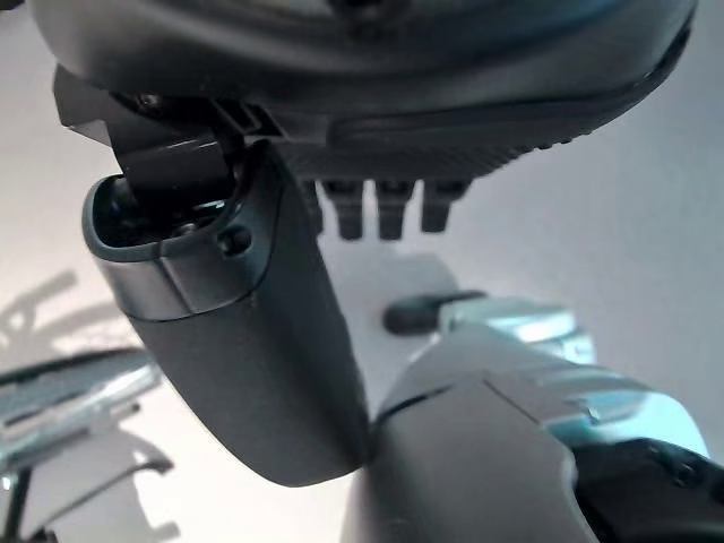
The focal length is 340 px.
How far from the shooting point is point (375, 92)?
0.158 feet

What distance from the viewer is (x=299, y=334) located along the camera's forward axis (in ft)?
0.219

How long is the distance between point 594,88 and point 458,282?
53.5cm

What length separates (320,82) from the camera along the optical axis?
0.047 m

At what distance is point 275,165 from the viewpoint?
63mm

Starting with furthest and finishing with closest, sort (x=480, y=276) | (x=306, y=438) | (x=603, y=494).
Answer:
1. (x=480, y=276)
2. (x=603, y=494)
3. (x=306, y=438)

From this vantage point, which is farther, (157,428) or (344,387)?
(157,428)

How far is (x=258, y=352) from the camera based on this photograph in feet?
0.208

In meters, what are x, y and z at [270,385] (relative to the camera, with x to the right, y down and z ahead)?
(-0.018, 0.020, 0.068)

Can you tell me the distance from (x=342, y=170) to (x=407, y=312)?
1.664ft

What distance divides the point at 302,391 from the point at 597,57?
2.93 inches

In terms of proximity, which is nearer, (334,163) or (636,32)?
(636,32)

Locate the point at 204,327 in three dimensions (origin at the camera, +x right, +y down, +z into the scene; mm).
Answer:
(-28, 8, 60)

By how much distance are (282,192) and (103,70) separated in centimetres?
2.9

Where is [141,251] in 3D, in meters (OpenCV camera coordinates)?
(-0.034, -0.005, 0.053)

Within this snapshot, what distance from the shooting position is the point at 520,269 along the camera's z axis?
0.556 m

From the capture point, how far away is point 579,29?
43 mm

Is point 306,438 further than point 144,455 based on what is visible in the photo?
No

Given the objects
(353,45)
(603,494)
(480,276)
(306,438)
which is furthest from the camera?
(480,276)

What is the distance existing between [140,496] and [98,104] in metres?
0.796

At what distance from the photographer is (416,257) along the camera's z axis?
22.80 inches

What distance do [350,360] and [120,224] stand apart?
0.057m

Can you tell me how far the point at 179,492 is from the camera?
24.18 inches
